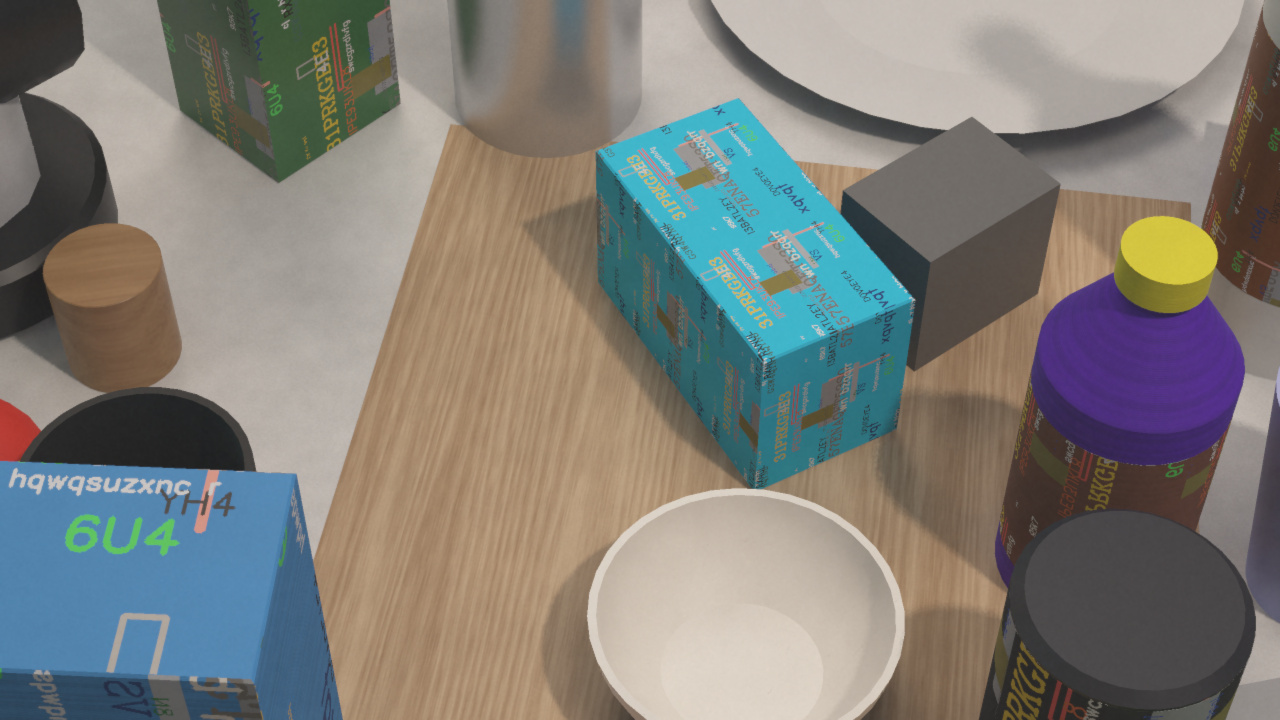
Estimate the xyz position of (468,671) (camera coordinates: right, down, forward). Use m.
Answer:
(-0.061, 0.110, 0.756)

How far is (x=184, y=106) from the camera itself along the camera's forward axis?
0.946 meters

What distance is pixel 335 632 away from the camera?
2.517 feet

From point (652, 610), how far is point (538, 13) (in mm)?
261

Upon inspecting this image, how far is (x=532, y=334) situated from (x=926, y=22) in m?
0.261

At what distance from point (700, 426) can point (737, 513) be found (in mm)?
74

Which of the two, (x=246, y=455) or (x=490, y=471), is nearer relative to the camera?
(x=246, y=455)

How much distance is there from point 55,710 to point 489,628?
0.264 meters

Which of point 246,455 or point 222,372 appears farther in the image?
point 222,372

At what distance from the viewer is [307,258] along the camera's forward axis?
0.892 metres

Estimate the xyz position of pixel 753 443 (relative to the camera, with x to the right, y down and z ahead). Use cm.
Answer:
(4.2, 3.1, 79.1)

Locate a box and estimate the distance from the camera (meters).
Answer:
(751,292), 0.776 meters

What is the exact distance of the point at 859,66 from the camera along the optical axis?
0.959 metres

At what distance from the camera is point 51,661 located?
510mm

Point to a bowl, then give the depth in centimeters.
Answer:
[745, 612], 76.9 centimeters

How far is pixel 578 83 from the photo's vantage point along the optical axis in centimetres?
90.4

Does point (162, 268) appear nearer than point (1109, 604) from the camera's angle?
No

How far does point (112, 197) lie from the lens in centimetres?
89.2

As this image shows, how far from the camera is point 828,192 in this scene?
91.9 centimetres
